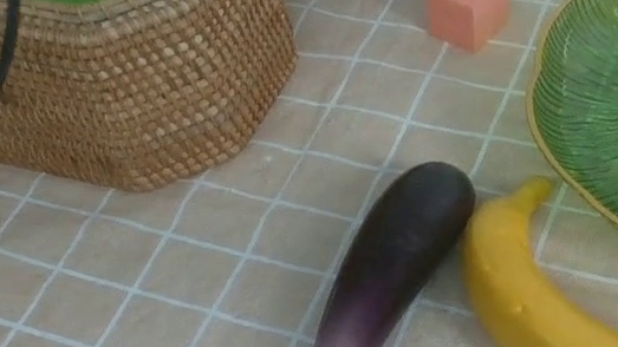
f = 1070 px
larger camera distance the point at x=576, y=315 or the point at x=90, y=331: The point at x=90, y=331.
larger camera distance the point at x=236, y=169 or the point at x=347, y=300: The point at x=236, y=169.
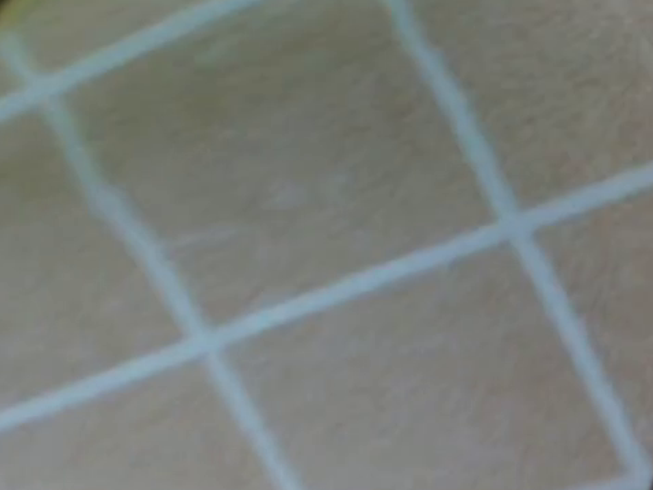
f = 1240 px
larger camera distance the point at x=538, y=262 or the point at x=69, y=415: The point at x=69, y=415.
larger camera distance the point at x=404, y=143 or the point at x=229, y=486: The point at x=229, y=486.
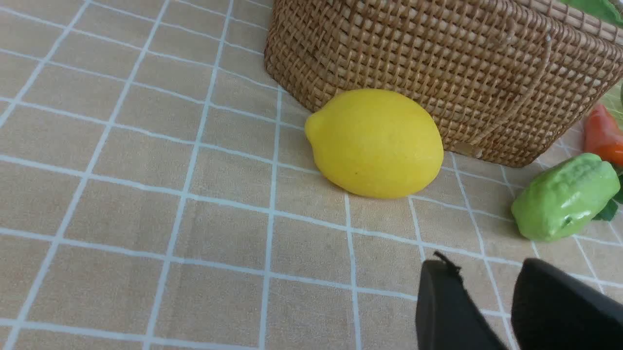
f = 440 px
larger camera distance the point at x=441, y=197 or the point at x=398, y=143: The point at x=441, y=197.
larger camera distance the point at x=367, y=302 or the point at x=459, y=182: The point at x=459, y=182.
